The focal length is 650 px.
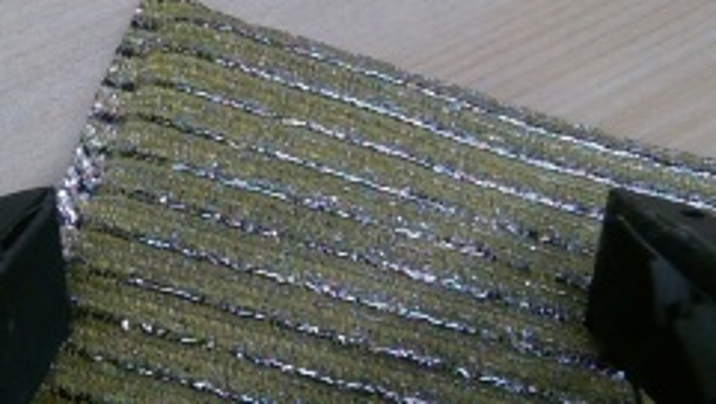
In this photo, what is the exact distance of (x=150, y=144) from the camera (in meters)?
0.112

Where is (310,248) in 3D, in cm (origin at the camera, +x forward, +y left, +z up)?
(11.5, 0.9, -0.8)

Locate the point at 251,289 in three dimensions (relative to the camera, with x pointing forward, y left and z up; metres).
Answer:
(0.098, 0.017, -0.013)

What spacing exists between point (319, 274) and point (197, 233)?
2.3 cm

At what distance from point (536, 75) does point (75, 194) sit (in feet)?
0.299

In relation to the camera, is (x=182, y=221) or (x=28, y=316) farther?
(x=182, y=221)

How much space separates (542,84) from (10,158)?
0.103 meters

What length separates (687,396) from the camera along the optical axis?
0.082 m

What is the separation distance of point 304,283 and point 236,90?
0.038m

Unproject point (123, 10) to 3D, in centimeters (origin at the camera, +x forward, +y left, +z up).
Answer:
(11.8, 4.5, 3.7)

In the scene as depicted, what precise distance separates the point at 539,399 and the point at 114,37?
0.317 feet

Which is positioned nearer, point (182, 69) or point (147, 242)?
point (147, 242)

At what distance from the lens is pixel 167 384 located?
0.092 metres

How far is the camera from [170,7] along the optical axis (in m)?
0.119

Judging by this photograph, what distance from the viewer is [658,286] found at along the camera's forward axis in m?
0.087

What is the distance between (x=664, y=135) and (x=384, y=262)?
2.56 inches

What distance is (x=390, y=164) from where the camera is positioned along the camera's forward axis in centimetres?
12.1

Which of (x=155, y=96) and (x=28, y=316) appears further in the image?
(x=155, y=96)

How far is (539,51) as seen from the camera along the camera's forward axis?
135mm

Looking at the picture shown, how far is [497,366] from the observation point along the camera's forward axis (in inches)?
4.09

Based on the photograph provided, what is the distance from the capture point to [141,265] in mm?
94
